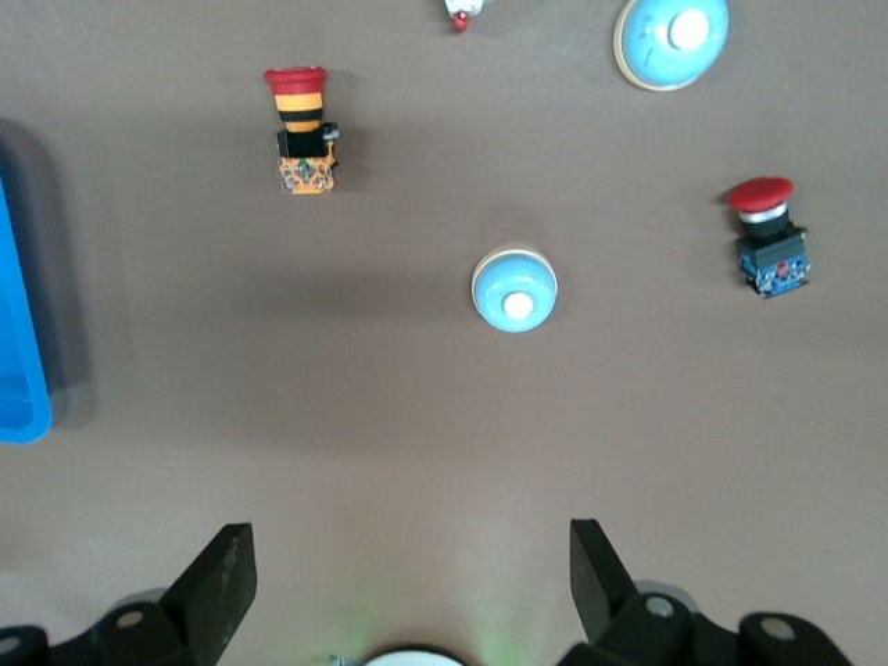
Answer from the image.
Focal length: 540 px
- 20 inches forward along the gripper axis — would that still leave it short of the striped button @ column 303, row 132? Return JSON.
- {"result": false}
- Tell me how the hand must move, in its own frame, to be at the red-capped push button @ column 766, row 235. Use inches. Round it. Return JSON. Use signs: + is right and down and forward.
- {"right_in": 9, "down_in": -4, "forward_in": 8}
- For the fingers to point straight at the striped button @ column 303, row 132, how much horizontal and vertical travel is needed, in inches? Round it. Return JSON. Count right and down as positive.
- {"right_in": -3, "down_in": -7}
